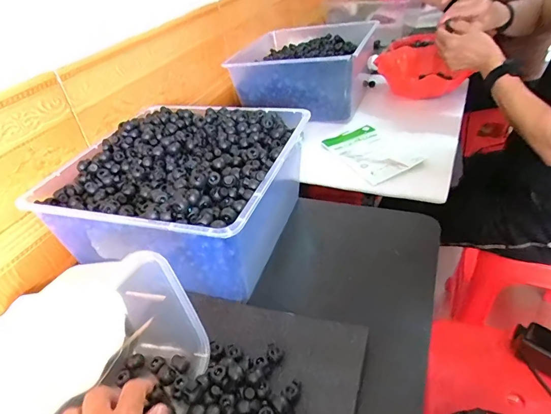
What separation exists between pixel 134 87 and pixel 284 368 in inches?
19.91

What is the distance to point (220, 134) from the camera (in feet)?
1.839

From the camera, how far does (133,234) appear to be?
43.2 centimetres

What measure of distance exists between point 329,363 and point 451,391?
14.36 inches

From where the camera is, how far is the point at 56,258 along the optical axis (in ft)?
1.780

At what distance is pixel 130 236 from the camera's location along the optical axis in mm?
437

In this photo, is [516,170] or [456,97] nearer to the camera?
[516,170]

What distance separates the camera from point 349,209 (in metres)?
0.612

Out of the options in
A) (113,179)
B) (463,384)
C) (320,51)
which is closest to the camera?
(113,179)

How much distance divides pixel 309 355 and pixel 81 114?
1.478 feet

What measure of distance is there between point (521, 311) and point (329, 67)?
116.0cm

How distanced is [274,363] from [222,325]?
81 millimetres

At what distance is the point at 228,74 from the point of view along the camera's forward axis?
0.866 metres

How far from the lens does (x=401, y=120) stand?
95.9 cm

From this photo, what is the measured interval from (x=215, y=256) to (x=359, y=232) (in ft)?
0.769

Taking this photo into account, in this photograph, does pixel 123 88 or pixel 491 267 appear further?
pixel 491 267

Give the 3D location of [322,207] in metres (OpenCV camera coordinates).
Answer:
(0.076, 0.001, 0.623)

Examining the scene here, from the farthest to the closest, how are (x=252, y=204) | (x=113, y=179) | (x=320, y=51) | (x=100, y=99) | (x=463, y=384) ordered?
1. (x=320, y=51)
2. (x=463, y=384)
3. (x=100, y=99)
4. (x=113, y=179)
5. (x=252, y=204)

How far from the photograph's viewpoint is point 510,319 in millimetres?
1382

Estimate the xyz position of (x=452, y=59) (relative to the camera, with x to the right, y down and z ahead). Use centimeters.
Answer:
(34.8, -29.0, 76.2)

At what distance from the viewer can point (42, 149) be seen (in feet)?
1.680

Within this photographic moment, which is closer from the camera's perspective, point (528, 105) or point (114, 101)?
point (114, 101)

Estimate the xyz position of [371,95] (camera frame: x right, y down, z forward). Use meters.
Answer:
(0.243, -0.280, 0.975)
